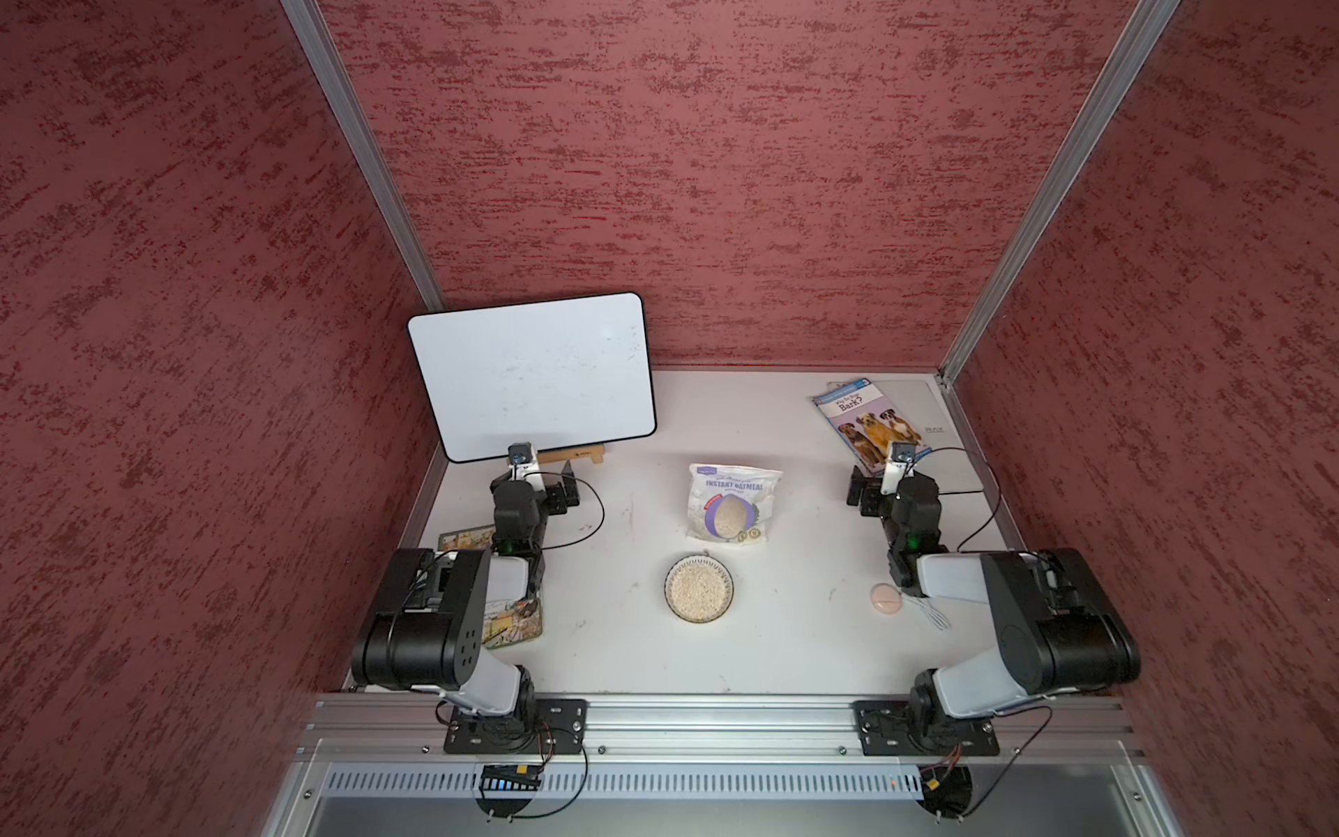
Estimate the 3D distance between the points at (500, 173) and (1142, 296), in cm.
105.2
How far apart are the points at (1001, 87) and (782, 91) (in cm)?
34.7
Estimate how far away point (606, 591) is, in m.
0.884
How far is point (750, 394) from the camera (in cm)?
119.9
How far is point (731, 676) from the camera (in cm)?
80.9
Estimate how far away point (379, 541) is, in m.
0.921
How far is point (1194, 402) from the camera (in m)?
0.671
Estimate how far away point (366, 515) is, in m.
0.889
